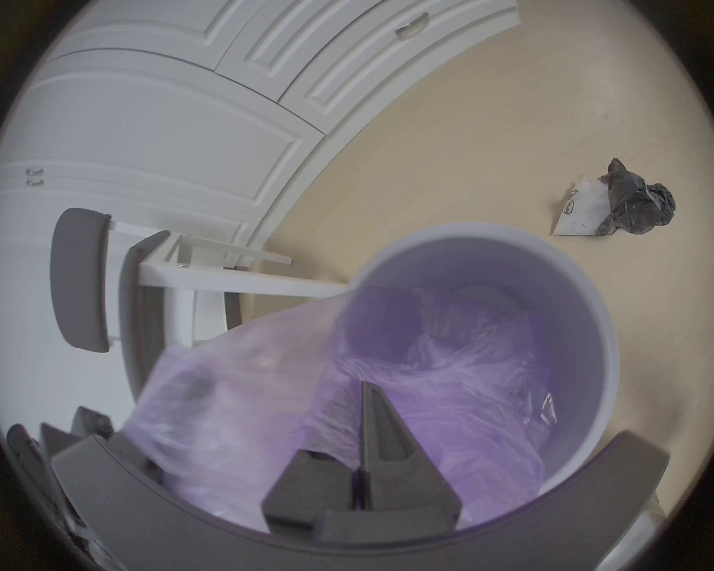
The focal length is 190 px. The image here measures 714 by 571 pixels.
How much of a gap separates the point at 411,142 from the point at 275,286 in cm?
46.0

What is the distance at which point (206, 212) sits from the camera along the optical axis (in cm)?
56.4

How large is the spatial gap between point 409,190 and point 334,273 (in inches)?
11.55

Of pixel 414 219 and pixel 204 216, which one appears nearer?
pixel 414 219

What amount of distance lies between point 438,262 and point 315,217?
0.553 m

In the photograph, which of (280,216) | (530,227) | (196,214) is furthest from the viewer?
(280,216)

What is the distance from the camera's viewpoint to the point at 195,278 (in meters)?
0.190

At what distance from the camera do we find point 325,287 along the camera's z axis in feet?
1.160

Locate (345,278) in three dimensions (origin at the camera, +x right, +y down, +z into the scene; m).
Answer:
(-0.032, -0.020, 0.511)

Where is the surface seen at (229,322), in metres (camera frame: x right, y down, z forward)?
(-0.738, 0.209, 0.973)

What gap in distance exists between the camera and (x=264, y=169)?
52.8 centimetres

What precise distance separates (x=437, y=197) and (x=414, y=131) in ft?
0.705

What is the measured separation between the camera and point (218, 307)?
0.964 m

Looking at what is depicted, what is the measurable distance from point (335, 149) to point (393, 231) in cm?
39.3

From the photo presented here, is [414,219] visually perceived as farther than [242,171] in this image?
No

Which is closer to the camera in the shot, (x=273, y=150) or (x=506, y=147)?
(x=506, y=147)

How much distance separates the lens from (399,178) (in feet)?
1.386

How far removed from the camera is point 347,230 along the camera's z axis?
52.1cm

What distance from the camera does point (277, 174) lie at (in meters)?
0.563

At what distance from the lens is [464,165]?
32.2 cm

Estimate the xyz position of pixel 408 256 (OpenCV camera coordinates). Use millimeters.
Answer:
(41, -24, 151)

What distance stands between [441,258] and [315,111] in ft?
1.843

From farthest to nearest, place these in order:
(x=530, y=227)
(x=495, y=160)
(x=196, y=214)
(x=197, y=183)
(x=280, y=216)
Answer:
(x=280, y=216) > (x=196, y=214) > (x=197, y=183) > (x=495, y=160) > (x=530, y=227)
